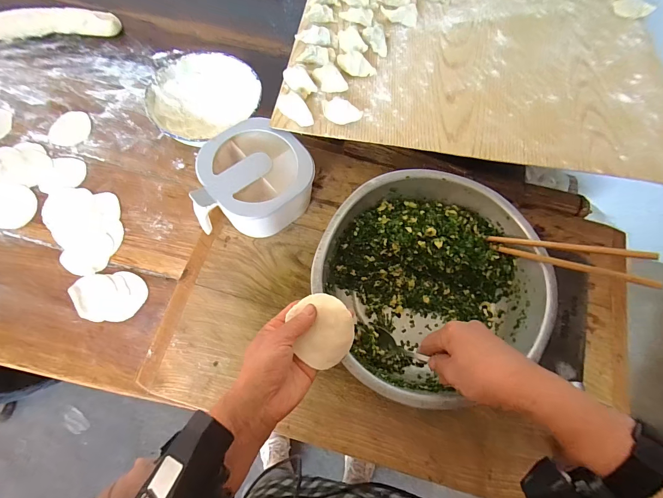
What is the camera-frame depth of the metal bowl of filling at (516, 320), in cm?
42.4
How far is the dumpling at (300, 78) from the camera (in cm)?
46.5
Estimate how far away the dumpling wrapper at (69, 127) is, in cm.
58.6
